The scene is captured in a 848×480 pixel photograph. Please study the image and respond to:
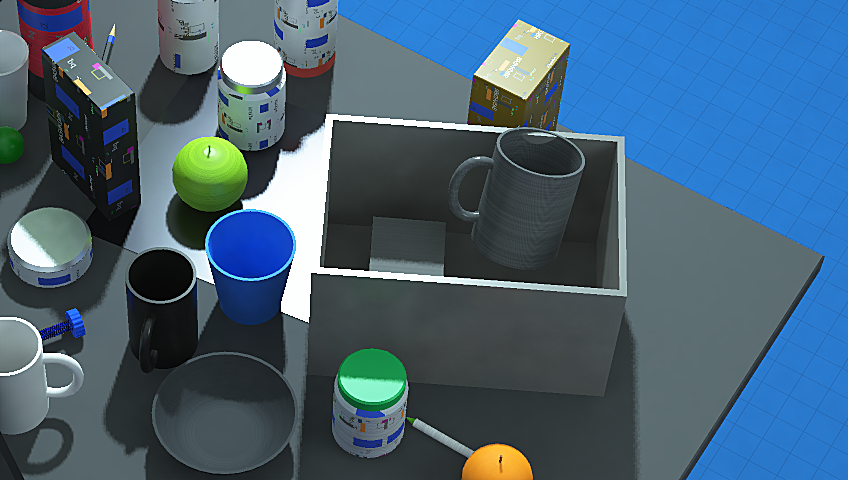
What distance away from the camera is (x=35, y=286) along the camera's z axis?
2260mm

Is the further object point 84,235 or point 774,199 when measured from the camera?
point 774,199

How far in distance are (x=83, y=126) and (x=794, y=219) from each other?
1.58 metres

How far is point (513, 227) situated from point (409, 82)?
1.166ft

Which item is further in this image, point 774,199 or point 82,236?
point 774,199

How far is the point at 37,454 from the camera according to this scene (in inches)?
84.15

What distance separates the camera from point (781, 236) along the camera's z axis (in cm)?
236.6

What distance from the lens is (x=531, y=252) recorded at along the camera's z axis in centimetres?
218.5

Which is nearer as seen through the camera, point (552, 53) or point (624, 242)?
point (624, 242)

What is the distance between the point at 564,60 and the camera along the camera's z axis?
7.538ft

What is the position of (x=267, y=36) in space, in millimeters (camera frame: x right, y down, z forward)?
(-177, -231, 2496)

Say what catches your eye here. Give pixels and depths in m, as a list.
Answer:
- can (50,247): 2.249 m
- cup (250,257): 2.264 m

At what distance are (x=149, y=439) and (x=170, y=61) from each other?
48.3 cm

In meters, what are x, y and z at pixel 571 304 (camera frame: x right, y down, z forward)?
(0.141, 0.062, 2.102)

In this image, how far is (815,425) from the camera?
3266 mm

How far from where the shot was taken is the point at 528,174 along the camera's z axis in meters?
2.14

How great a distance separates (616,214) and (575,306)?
0.383ft

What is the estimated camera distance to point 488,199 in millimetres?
2181
